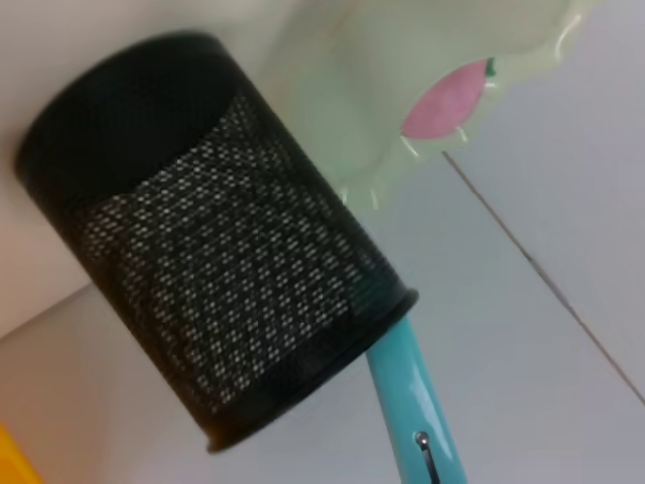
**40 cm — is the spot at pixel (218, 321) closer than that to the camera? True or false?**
true

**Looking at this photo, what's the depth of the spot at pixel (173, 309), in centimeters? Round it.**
16 cm or so.

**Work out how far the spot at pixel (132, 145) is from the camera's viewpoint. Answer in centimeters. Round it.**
That's 16 cm.

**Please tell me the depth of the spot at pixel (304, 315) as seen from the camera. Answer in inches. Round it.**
About 6 in.

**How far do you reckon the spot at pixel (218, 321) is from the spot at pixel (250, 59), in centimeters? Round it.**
It comes to 11 cm.

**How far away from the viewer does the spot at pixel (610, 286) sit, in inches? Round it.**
It's roughly 18 in from the lens.

